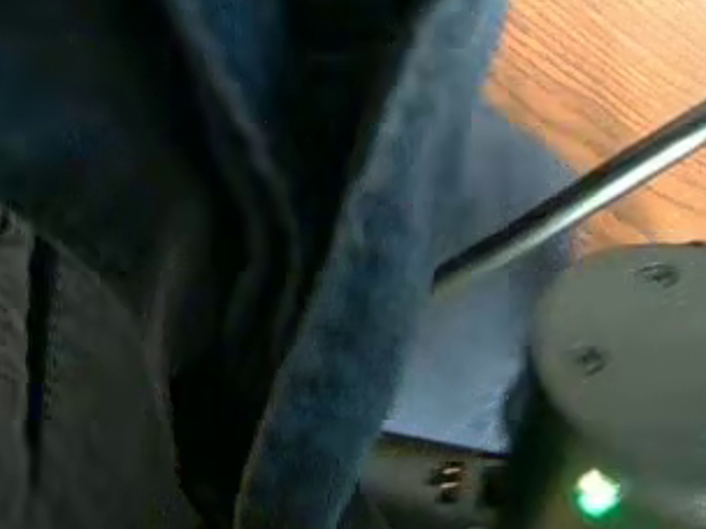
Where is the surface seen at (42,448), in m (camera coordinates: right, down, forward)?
(-0.098, 0.059, 0.232)

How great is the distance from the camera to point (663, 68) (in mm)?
509

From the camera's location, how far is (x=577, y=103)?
0.452 m

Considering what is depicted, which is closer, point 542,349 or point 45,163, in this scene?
point 542,349

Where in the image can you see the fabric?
(238,103)

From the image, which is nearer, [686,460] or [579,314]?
[686,460]

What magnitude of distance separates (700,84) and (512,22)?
0.678 feet

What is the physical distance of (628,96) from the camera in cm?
48.5

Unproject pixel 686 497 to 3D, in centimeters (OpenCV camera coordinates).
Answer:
(5.1, 3.6, 12.0)

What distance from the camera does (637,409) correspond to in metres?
0.128

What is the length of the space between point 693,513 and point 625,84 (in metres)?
0.408

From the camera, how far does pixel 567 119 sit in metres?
0.448

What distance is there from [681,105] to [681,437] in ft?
1.494

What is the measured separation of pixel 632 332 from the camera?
140mm

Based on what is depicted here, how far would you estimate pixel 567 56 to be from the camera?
44.3 centimetres

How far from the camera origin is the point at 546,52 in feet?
1.409

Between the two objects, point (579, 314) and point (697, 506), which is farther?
point (579, 314)

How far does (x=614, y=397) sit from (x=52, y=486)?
0.580 feet
